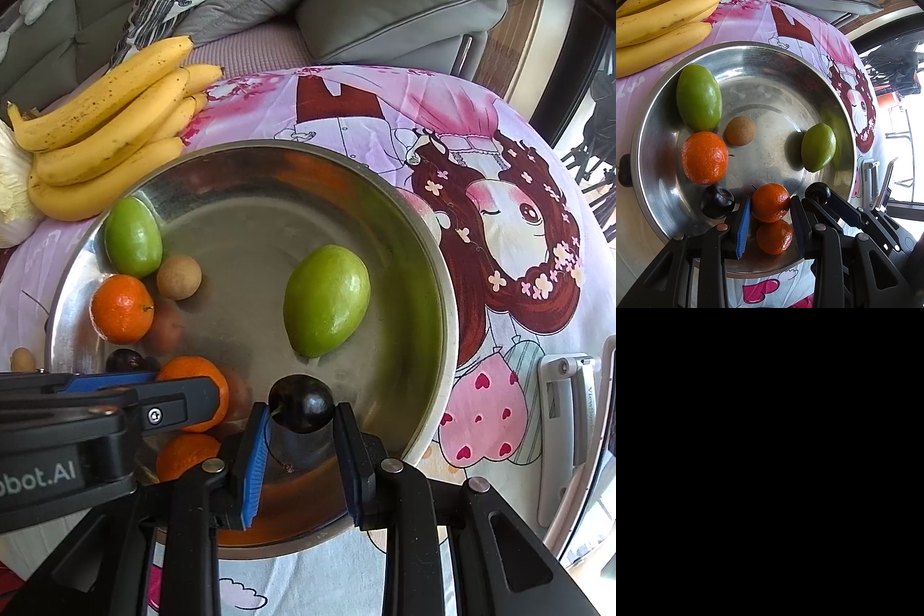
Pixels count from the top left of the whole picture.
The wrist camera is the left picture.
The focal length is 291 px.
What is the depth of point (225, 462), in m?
0.08
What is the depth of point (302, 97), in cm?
22.1
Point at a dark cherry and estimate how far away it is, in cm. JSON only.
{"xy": [301, 402], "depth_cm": 11.2}
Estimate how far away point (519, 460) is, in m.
0.12
